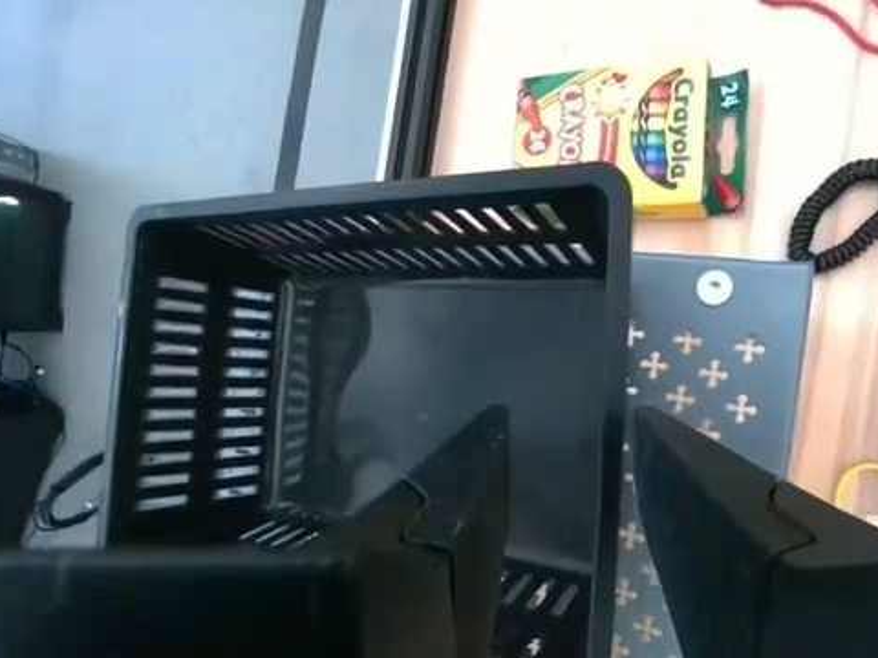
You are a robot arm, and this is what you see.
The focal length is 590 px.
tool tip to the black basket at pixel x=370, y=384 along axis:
0.094 m
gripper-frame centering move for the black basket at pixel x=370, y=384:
0.064 m left and 0.033 m down
